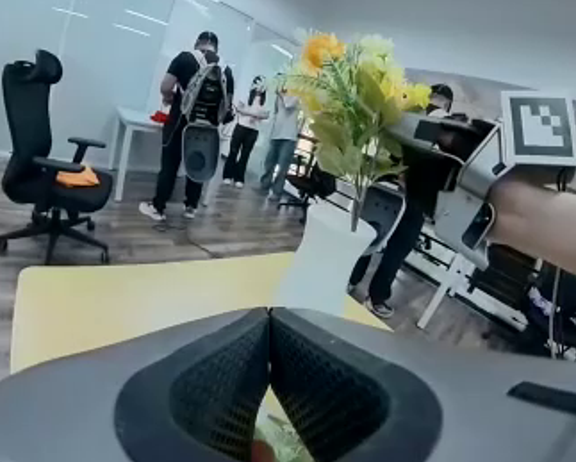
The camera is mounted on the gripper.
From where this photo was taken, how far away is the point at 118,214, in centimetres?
209.7
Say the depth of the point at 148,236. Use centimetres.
201.1
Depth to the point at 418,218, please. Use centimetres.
184.8
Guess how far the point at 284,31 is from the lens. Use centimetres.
359.7
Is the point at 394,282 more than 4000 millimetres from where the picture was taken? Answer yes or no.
No
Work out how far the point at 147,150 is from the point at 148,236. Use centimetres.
173.4
